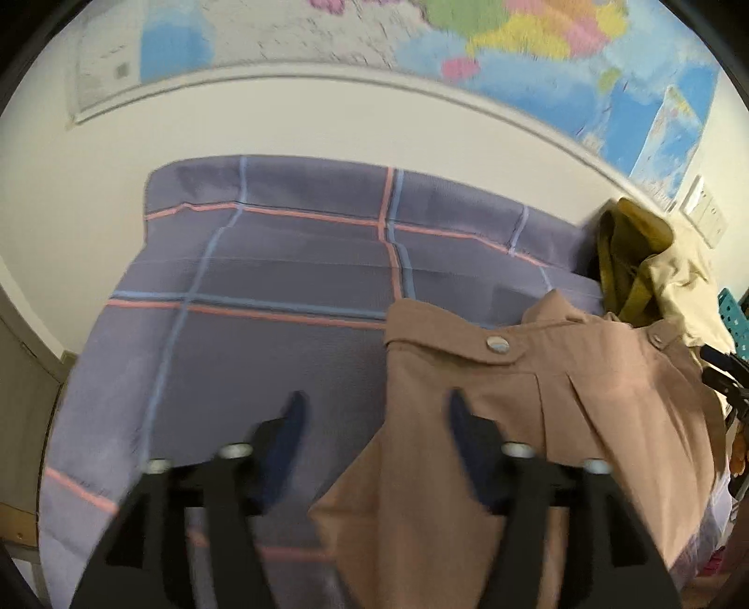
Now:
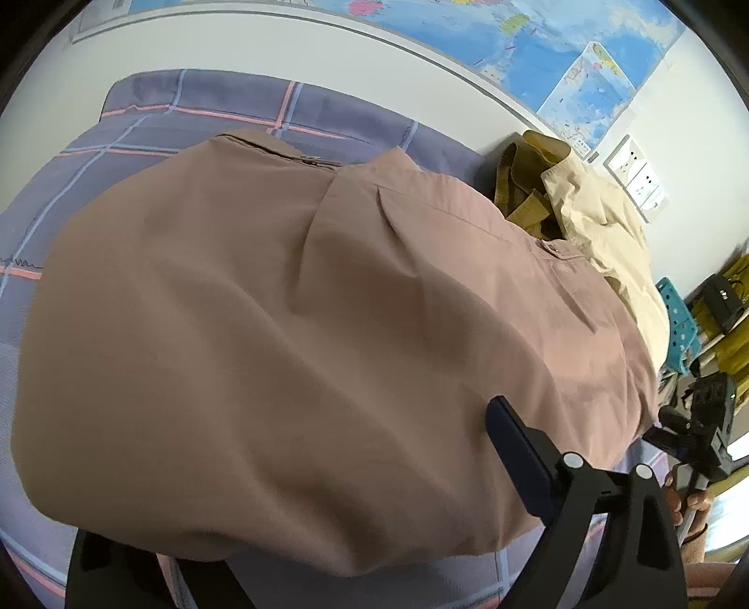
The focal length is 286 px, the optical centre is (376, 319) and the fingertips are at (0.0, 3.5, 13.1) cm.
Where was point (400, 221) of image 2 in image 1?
[598, 417]
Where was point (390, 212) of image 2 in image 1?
[589, 410]
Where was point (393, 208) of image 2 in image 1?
[588, 401]
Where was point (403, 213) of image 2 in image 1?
[594, 402]
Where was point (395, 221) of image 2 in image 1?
[596, 421]
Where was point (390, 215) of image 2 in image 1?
[591, 415]
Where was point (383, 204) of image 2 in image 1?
[582, 403]
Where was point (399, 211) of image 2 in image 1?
[592, 402]
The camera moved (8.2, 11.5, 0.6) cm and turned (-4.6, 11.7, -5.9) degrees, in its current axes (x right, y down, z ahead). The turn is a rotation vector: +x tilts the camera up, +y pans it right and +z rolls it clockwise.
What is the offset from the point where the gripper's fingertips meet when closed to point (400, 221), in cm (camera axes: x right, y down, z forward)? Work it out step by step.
Match in image 1: (598, 417)
Lens distortion: too large to triangulate
Depth by eye ≈ 14.2 cm
Right of the camera ≈ 1.3 cm
Down from the camera ≈ -5.1 cm
From the fingertips = (right, down, depth) - fingertips = (1.3, -5.1, 14.2) - (0.0, 3.5, 13.1) = (1.3, -8.6, 1.1) cm
Would the fingertips close on that exact spot? no
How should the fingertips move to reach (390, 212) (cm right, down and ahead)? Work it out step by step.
Match in image 1: (589, 410)
Lens distortion: too large to triangulate
Depth by eye ≈ 14.4 cm
Right of the camera ≈ 0.7 cm
Down from the camera ≈ -5.7 cm
From the fingertips = (right, down, depth) - fingertips = (0.7, -5.7, 14.4) - (0.0, 3.5, 13.1) = (0.7, -9.2, 1.3) cm
Would the fingertips close on that exact spot? no
